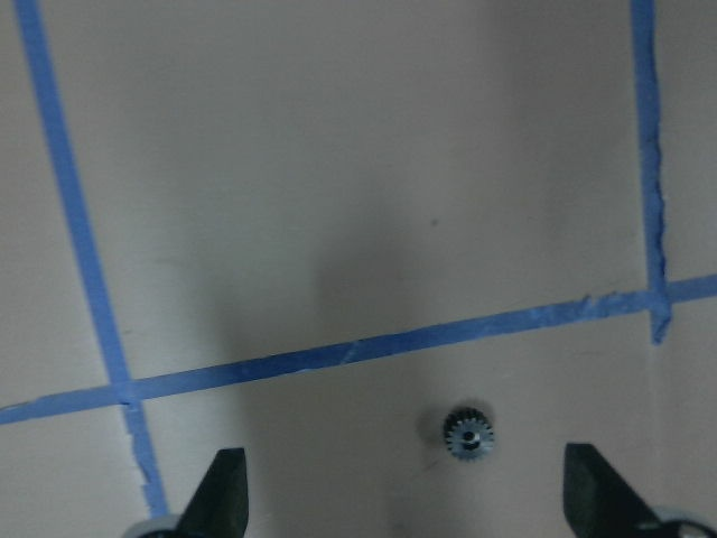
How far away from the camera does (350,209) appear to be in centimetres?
22.4

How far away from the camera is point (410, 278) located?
0.23 m

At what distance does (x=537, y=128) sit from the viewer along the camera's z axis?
0.22 meters

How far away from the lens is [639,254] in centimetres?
22.8

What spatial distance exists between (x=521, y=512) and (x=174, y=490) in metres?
0.17

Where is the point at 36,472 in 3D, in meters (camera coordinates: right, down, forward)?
(-0.154, 0.096, 0.245)

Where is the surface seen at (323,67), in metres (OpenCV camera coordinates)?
(-0.016, -0.084, 0.214)

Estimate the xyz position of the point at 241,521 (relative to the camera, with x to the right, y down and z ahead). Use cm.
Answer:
(-3.2, 6.8, 14.0)

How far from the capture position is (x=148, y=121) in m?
0.22

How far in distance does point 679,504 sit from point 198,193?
0.27m

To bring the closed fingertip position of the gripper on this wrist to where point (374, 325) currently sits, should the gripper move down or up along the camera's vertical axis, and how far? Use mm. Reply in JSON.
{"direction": "up", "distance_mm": 33}

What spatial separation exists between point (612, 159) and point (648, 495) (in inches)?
6.33

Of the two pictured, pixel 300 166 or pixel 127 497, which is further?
pixel 127 497

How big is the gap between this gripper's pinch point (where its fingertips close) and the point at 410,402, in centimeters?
8.0

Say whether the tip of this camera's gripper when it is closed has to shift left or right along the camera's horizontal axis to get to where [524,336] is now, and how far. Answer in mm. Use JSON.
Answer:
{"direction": "right", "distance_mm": 61}

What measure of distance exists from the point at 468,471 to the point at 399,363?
0.06 meters

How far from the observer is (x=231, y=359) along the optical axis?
0.24 meters

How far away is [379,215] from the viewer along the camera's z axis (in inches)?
8.84

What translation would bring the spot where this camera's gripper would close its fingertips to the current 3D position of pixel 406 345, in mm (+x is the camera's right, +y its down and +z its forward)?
(8, -24, 75)

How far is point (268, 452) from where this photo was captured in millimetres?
244

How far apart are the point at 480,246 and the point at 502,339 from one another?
44 millimetres

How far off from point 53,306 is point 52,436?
63 mm

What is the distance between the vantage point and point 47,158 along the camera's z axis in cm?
22.0

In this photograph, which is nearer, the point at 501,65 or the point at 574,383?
the point at 501,65
